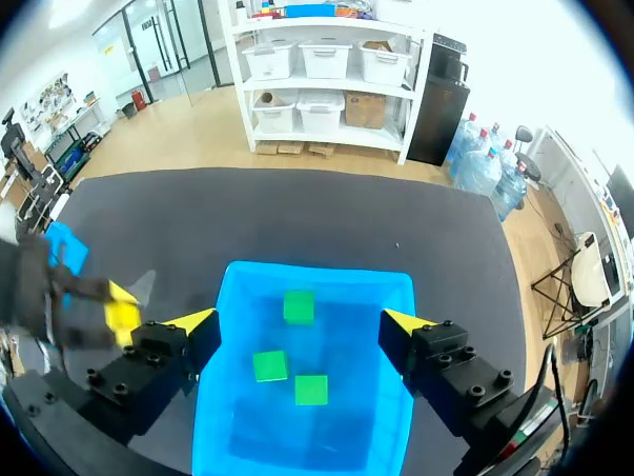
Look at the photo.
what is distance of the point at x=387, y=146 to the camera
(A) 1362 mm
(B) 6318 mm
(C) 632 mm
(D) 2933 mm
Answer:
(A) 1362 mm
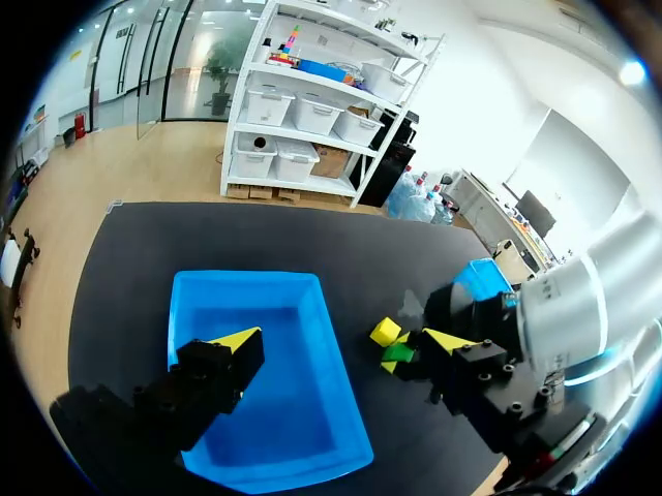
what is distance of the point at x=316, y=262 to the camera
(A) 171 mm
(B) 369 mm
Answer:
(B) 369 mm
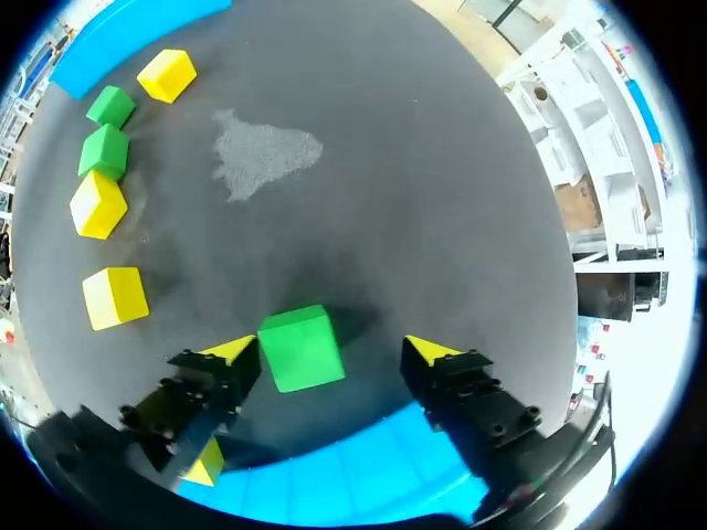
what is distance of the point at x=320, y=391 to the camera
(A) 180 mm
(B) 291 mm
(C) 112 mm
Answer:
(C) 112 mm
